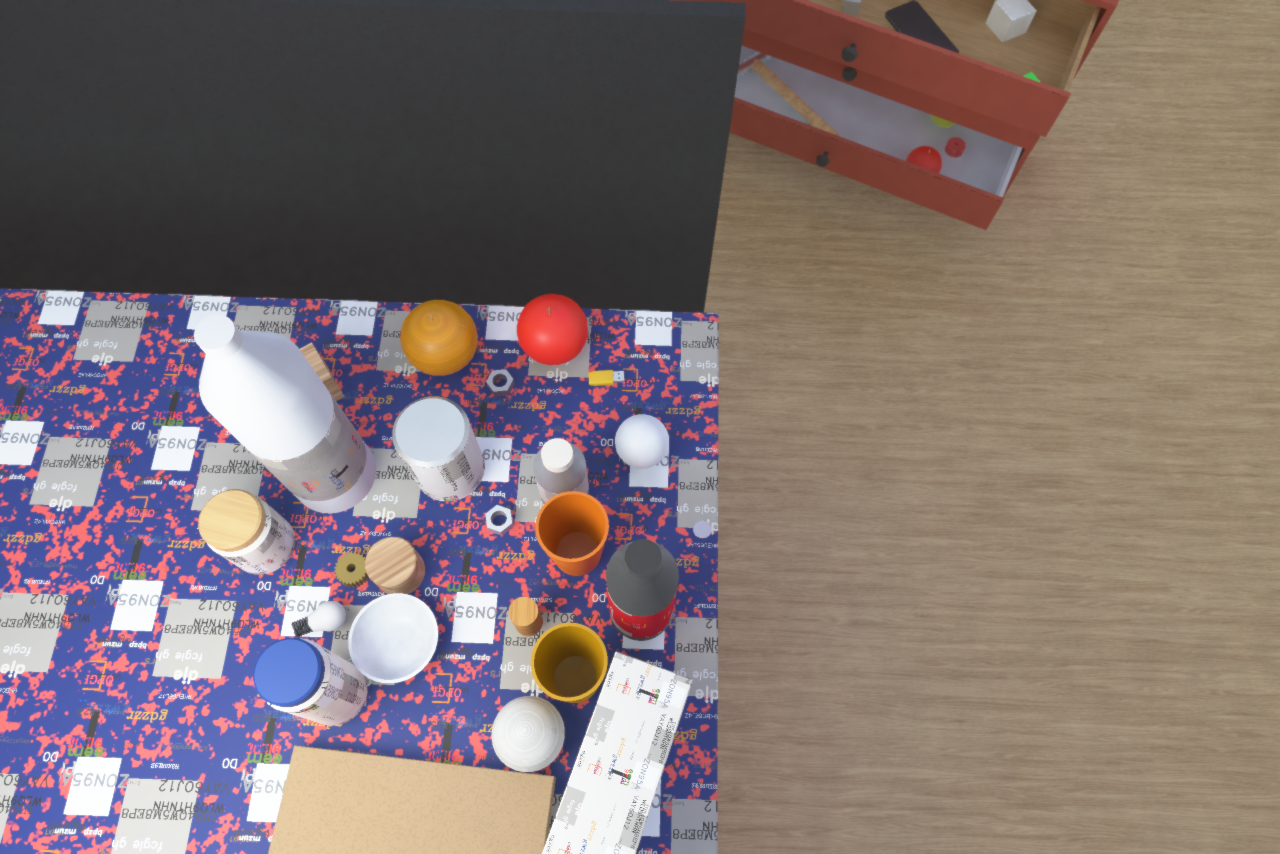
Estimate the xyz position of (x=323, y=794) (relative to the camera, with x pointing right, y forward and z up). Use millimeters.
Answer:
(-286, 848, -332)

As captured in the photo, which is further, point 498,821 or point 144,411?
point 144,411

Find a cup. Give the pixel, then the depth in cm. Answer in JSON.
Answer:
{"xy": [572, 531], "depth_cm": 96.5}

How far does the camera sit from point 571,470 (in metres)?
0.90

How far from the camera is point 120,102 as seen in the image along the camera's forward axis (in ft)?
3.70

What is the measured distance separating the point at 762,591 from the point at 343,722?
1.01 meters

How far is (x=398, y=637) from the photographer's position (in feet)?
3.03

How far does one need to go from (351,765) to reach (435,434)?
12.30 inches

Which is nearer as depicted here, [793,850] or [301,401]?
[301,401]

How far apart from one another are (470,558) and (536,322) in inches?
10.04

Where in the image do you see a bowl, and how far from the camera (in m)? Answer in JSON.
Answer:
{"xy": [393, 638], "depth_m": 0.924}

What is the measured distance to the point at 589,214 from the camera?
1301 millimetres

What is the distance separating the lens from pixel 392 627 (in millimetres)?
928

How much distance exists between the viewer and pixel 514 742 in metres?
0.83

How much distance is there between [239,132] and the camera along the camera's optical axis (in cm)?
116.9

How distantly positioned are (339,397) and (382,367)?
5.7 cm

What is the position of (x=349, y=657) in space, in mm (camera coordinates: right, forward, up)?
(-285, 920, -226)

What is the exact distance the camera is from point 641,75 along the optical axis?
3.466 ft

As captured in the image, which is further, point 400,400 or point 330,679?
point 400,400
